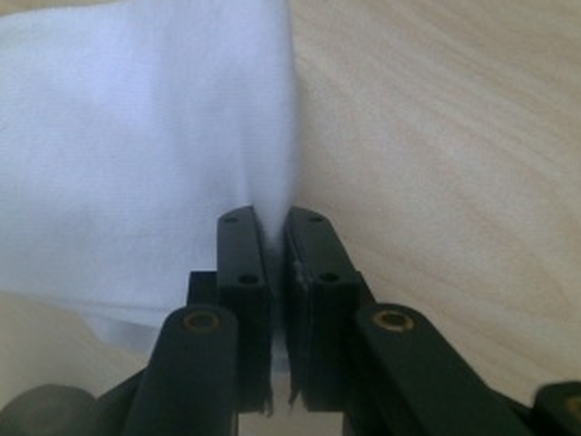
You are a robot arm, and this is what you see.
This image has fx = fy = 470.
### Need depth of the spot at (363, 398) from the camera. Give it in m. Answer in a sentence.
Measured from the camera, the spot at (363, 398) is 0.072 m away.

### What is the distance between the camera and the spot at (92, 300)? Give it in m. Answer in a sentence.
The spot at (92, 300) sits 0.108 m from the camera.

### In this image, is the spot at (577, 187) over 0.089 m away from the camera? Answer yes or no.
Yes.

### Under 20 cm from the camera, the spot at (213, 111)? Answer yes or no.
Yes.

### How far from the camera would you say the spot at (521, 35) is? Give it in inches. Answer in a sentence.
From the lens, the spot at (521, 35) is about 5.5 in away.

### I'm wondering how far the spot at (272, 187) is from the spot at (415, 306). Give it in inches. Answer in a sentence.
The straight-line distance between the spot at (415, 306) and the spot at (272, 187) is 2.8 in.

